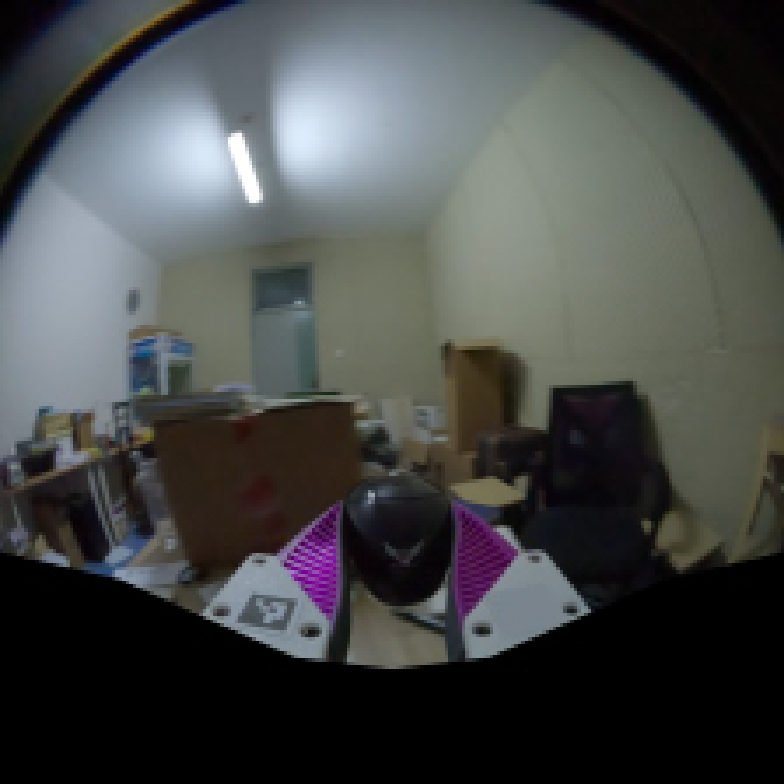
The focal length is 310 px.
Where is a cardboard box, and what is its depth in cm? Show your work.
Location: (474, 379)
Edges: (446, 395), (502, 395)
Apparent size = 502 − 446 = 56 px
Real size ≈ 43.0 cm
Distance from the camera = focal length × real size ÷ apparent size = 310 × 43.0 ÷ 56 = 238.0 cm
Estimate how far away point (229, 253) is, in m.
3.658
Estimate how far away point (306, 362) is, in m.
3.835
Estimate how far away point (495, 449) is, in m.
1.774
